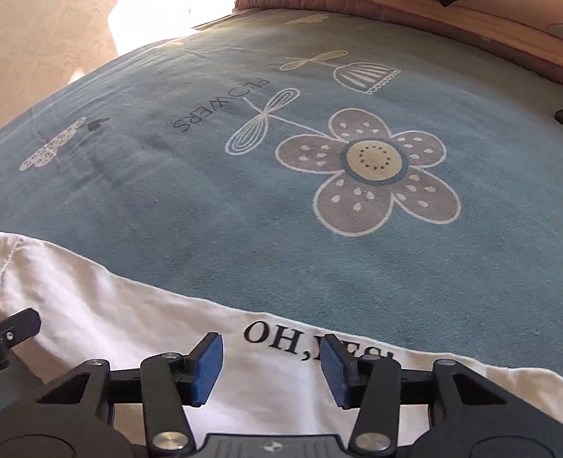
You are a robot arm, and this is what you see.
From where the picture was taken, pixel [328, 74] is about 17.1in away.
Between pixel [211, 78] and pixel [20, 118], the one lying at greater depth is pixel [20, 118].
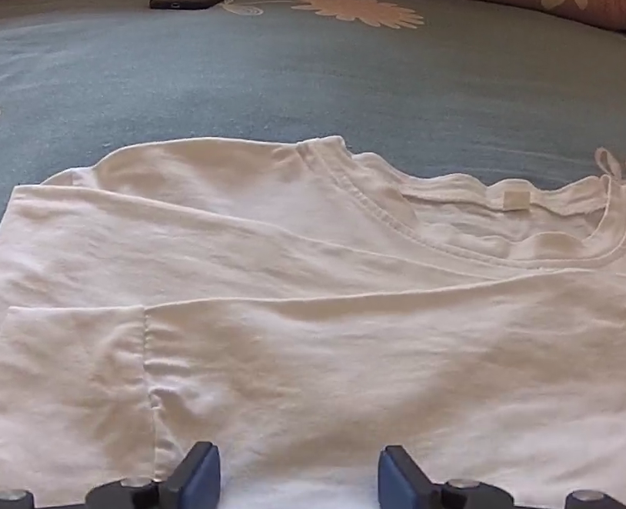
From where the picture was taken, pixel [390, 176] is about 11.9in away.
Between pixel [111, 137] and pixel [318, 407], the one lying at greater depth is pixel [111, 137].
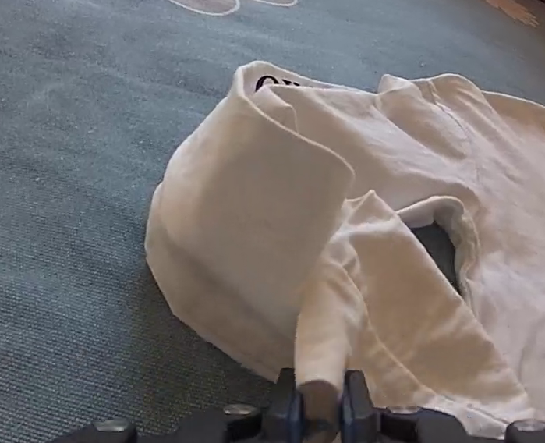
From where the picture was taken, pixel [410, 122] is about 12.4in away.
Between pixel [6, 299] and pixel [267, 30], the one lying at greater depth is pixel [267, 30].
